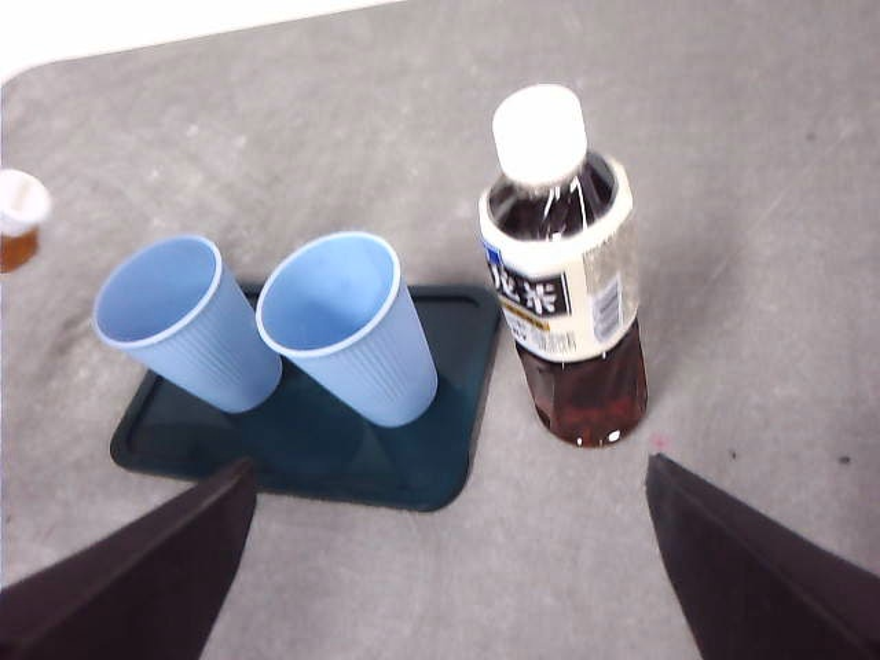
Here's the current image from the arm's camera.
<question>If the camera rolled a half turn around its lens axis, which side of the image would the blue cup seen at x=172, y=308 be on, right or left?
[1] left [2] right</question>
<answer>2</answer>
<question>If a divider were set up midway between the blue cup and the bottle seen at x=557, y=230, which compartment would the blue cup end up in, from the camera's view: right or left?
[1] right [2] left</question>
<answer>2</answer>
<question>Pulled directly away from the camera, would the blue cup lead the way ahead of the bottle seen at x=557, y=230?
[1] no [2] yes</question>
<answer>2</answer>
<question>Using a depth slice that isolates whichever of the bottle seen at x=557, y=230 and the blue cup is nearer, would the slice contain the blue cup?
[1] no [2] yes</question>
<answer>1</answer>
